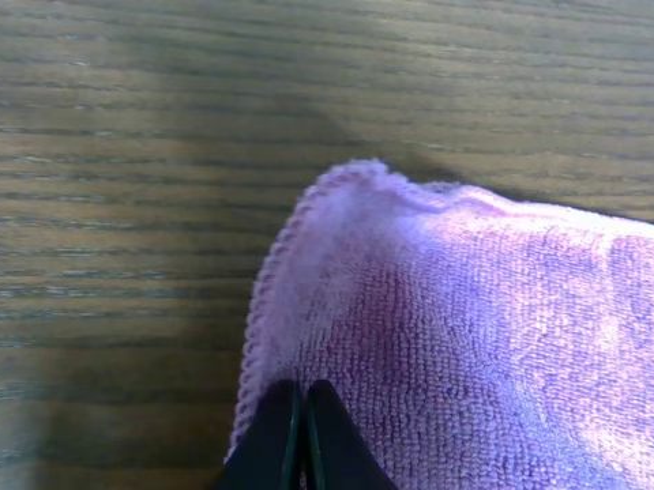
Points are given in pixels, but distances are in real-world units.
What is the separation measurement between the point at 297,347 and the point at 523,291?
63 millimetres

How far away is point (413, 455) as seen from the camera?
102 millimetres

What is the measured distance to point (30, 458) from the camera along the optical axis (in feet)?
0.268

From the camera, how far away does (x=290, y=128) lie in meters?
0.116

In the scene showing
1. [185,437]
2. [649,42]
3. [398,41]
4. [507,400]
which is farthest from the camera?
[649,42]

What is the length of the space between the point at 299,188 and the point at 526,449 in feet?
0.277

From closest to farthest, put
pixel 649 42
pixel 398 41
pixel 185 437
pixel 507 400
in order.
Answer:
pixel 185 437 → pixel 507 400 → pixel 398 41 → pixel 649 42

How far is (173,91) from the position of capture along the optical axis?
0.357 ft

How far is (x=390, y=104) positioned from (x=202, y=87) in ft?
0.171

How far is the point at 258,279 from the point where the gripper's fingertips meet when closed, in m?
0.029

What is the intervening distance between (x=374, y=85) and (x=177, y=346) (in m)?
0.088

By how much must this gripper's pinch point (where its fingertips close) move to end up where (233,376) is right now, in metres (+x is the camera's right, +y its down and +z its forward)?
(-0.014, -0.005, 0.001)

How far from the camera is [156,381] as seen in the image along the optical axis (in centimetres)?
9.1

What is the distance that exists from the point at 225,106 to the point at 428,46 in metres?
0.067

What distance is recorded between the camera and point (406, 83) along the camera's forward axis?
13.0cm

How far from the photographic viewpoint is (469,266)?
0.388 feet

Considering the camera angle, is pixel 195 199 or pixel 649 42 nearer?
pixel 195 199

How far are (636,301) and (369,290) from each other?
80 millimetres

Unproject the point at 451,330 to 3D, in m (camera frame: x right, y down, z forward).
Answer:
(0.031, 0.021, 0.112)

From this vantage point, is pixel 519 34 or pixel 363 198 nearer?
pixel 363 198

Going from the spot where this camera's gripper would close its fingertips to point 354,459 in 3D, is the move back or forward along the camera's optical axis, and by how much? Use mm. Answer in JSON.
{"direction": "back", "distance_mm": 34}

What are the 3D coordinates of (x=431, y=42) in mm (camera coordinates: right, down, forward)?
(32, -62, 137)

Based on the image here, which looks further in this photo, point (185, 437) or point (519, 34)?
point (519, 34)

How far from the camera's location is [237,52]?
11.7cm

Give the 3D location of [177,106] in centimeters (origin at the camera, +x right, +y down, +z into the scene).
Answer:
(-3.7, -3.4, 10.8)

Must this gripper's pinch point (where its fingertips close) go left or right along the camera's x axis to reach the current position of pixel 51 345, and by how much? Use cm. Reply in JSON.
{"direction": "left", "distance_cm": 5.0}

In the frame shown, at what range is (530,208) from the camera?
0.423 ft
